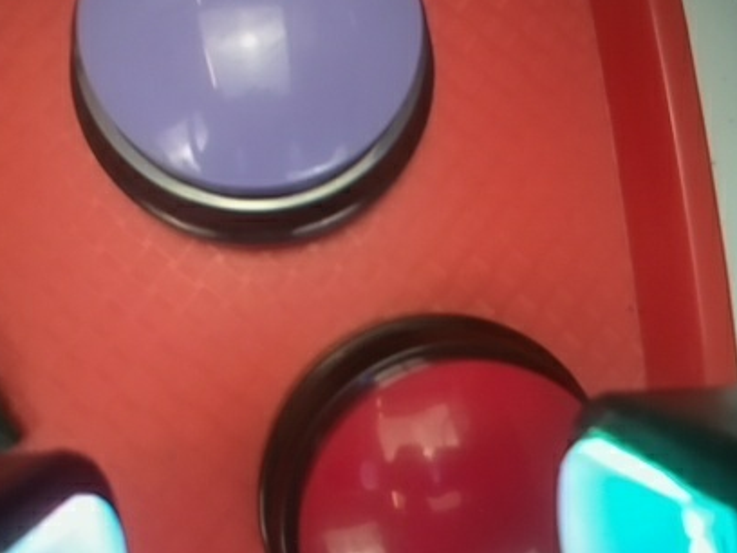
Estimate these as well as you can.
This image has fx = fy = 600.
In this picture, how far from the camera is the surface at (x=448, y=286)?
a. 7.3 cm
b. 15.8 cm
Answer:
b. 15.8 cm
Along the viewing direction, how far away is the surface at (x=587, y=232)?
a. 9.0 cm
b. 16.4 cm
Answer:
b. 16.4 cm
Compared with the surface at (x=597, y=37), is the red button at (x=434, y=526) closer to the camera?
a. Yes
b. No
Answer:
a. Yes
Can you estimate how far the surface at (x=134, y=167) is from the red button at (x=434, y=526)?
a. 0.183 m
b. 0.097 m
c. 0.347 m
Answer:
b. 0.097 m
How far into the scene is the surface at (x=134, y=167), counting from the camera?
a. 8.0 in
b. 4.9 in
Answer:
b. 4.9 in
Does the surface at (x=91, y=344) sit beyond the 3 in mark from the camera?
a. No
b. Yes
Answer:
b. Yes
